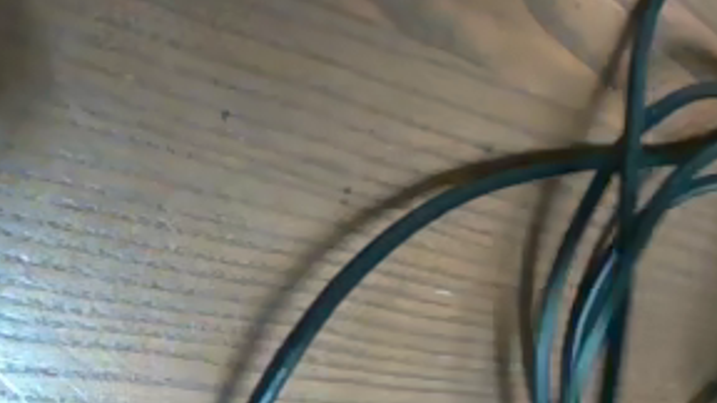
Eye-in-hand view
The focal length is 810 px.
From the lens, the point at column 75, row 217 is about 5.7 in away.
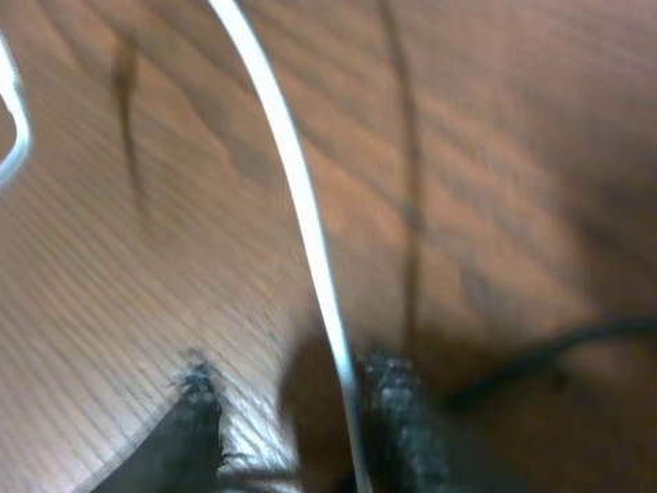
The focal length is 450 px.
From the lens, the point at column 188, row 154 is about 5.7 in away.
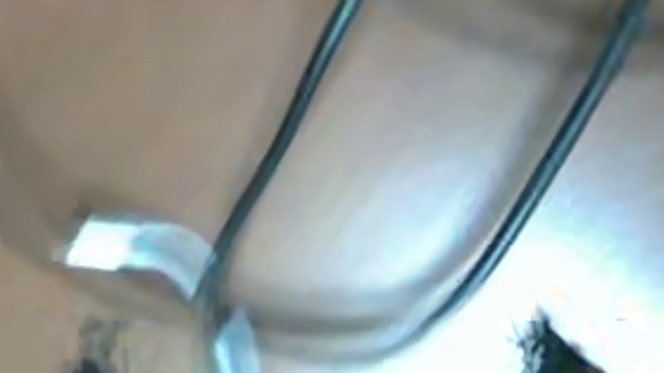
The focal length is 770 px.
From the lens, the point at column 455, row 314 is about 8.6 in away.
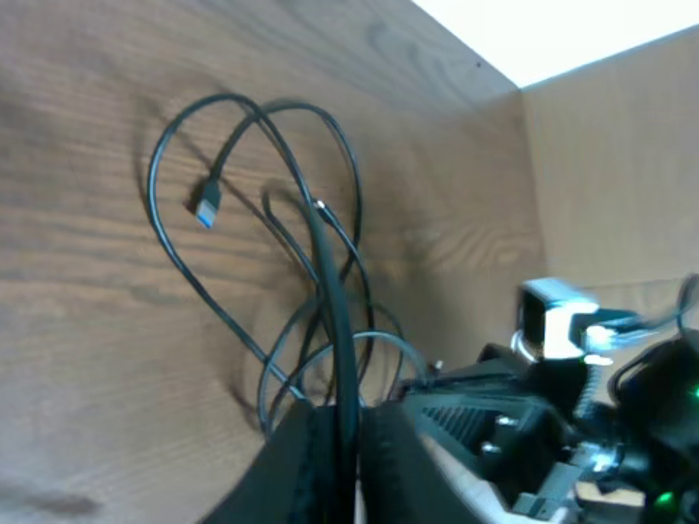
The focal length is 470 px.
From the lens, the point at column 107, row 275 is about 9.9 in away.
